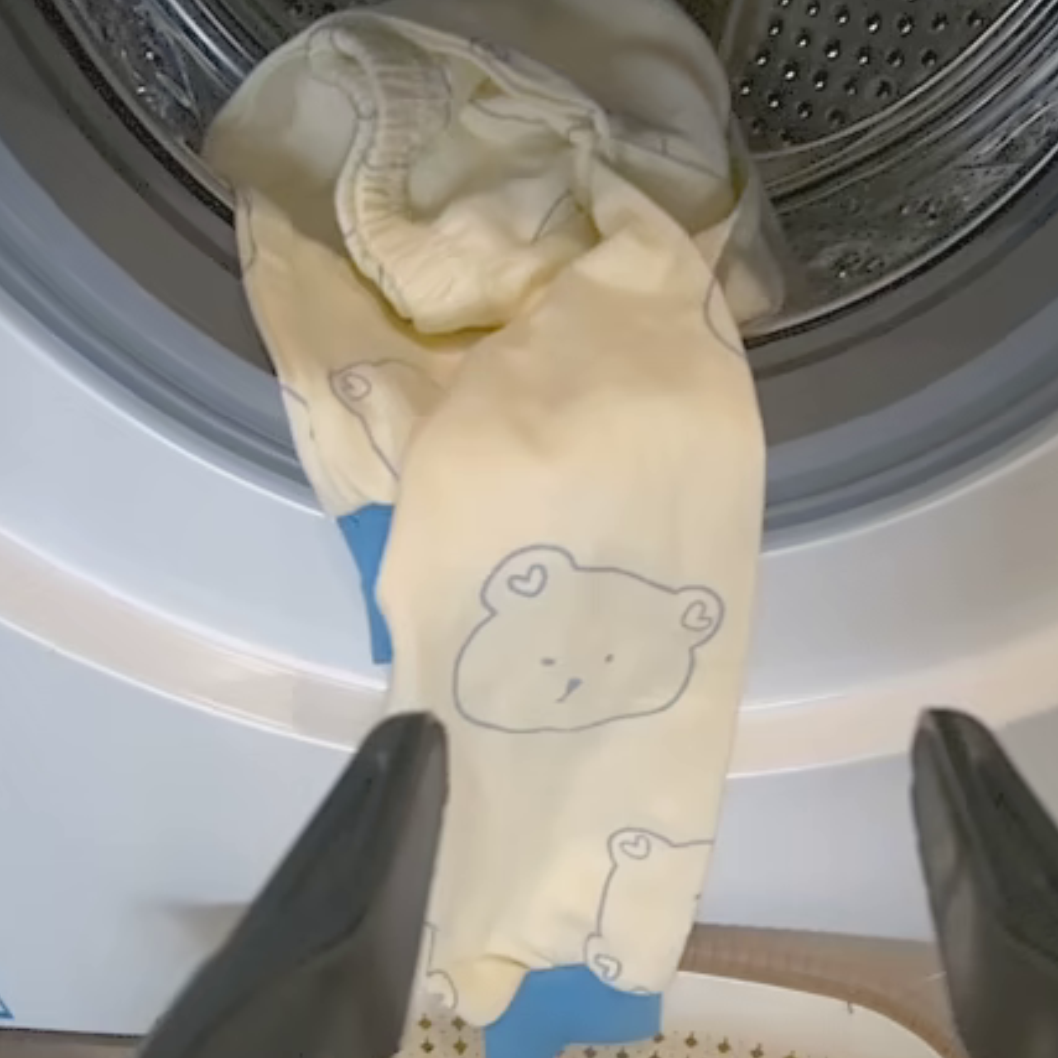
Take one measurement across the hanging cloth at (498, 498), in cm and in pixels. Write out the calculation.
Real size ≈ 10.9 cm
Opposite edges: (346, 539), (761, 429)
Apparent size = √((761 − 346)² + (539 − 429)²) = 429 px
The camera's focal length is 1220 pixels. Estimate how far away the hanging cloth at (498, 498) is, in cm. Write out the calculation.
Depth = focal length × real size ÷ apparent size = 1220 × 10.9 ÷ 429 = 31.0 cm
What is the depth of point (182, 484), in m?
0.320
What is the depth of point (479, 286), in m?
0.355
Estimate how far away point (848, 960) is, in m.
0.439
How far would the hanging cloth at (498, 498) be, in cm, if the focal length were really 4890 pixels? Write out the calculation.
Depth = focal length × real size ÷ apparent size = 4890 × 10.9 ÷ 429 = 124.2 cm
